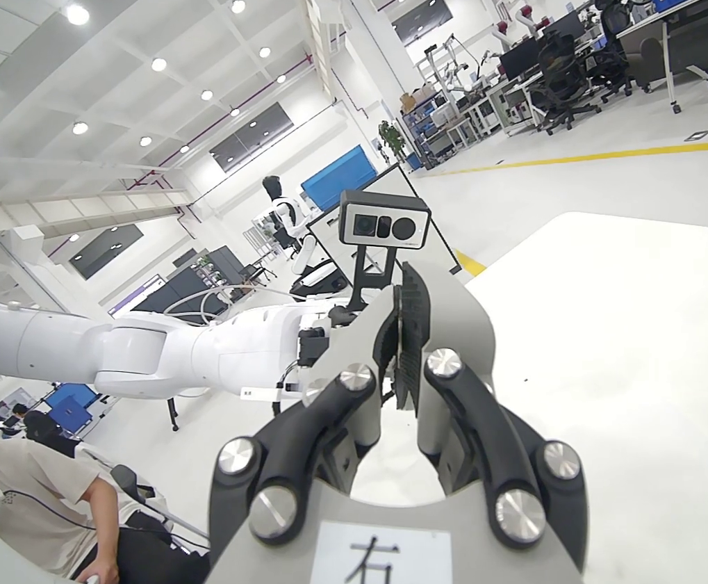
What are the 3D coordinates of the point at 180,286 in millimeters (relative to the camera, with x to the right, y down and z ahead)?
(-2635, -77, 5221)

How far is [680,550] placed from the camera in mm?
172

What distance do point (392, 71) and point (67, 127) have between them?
4487mm

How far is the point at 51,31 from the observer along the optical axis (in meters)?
2.894

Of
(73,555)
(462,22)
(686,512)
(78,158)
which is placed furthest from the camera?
(462,22)

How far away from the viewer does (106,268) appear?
20.190ft

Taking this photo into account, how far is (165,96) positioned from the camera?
5082 mm

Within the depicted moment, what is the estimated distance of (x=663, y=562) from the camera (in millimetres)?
174

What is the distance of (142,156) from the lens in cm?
607.1

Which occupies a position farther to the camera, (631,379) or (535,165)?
(535,165)

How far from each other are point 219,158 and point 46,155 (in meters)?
2.533

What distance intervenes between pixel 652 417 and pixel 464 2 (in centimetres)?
790.1

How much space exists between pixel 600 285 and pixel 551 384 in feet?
0.540

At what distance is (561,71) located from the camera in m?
3.099

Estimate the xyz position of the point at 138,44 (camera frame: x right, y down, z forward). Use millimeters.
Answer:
(-2564, -2926, 3864)

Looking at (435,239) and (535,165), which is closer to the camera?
(435,239)

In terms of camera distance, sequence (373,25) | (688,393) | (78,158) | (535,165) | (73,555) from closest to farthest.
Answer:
(688,393), (73,555), (535,165), (373,25), (78,158)

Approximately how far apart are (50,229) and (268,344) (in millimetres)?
6462

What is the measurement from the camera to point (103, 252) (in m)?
6.119

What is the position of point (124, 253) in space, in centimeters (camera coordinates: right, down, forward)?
(-414.3, -69.6, 618.1)

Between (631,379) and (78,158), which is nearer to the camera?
(631,379)

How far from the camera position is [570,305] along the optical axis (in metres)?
0.406

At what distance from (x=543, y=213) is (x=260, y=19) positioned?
5024 mm
